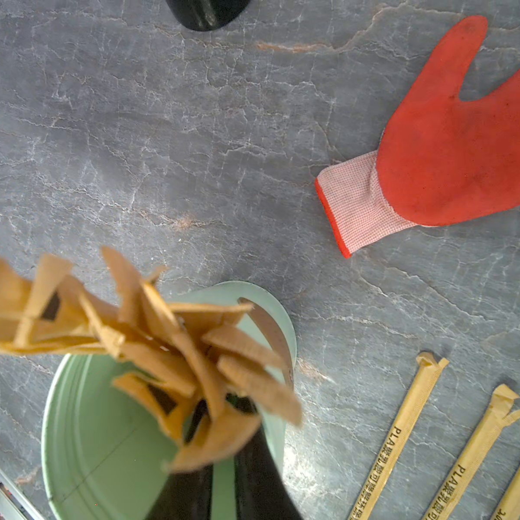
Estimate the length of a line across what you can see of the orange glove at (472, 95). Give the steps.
Actual span ≈ 13.2 cm
Edge pixels: (452, 27), (506, 209)
Span in pixels = √((506 − 452)² + (209 − 27)²) = 190 px
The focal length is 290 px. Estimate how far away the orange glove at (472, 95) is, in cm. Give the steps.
Depth = focal length × actual span / span in pixels = 290 × 13.2 / 190 = 20.1 cm
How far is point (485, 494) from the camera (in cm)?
21.0
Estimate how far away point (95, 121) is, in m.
0.32
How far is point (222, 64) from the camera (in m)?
0.28
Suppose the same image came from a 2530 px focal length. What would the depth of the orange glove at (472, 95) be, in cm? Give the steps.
Depth = focal length × actual span / span in pixels = 2530 × 13.2 / 190 = 175.8 cm
